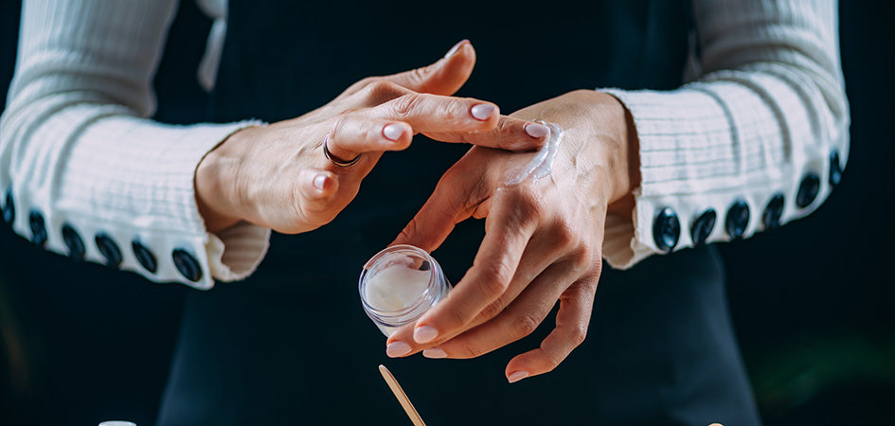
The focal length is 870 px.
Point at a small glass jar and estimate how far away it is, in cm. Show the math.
Location: (401, 286)
Edges: (364, 310), (436, 261)
Size in the image = √((436 - 364)² + (310 - 261)²) = 87 px
Real size ≈ 3.9 cm
Distance from the camera = focal length × real size / size in the image = 870 × 3.9 / 87 = 39.0 cm
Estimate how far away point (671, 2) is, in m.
0.569
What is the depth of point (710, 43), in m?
0.559
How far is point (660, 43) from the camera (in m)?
0.572
